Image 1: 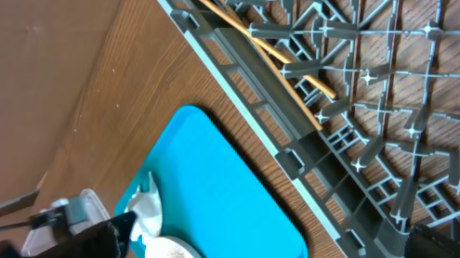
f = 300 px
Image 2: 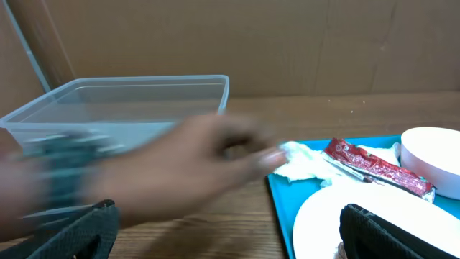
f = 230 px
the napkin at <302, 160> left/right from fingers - 11 cm to the right.
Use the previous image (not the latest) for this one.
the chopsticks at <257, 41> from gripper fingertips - 29 cm.
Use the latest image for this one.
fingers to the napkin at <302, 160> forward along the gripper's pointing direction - 22 cm.
